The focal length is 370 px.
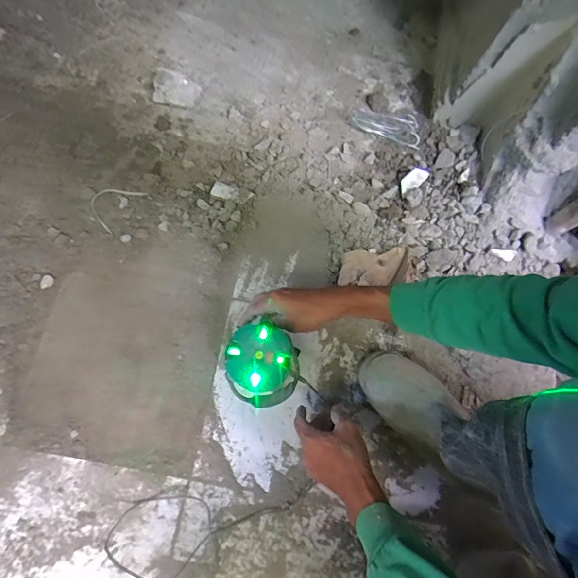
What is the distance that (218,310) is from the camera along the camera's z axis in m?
0.657

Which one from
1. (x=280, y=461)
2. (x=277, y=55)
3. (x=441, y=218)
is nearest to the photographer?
(x=280, y=461)

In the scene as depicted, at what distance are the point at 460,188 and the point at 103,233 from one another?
27.29 inches

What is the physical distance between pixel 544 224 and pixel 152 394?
0.844 metres

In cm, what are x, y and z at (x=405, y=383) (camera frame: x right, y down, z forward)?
(19.0, 15.5, 60.2)

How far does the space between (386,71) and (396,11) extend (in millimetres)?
175

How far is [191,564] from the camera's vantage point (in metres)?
0.564

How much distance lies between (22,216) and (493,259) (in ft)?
2.965

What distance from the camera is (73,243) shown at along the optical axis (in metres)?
0.677

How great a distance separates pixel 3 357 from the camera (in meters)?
0.617

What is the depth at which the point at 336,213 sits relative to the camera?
694mm

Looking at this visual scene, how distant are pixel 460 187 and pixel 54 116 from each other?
829 mm

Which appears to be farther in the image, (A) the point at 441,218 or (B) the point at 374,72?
(B) the point at 374,72

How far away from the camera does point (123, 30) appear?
2.755ft

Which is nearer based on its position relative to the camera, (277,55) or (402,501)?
(402,501)

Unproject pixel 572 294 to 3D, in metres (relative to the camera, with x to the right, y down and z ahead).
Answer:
(0.279, 0.005, 0.362)

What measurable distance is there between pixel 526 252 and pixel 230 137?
63.7cm

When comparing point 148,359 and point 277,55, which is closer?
point 148,359

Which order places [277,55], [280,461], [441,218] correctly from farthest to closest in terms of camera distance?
[277,55] > [441,218] > [280,461]

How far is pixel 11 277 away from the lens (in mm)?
654

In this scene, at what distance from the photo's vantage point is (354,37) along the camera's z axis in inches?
35.52

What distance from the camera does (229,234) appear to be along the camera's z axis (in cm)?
68.0

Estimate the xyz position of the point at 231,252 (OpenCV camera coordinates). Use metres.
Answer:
(-0.105, -0.066, 0.676)
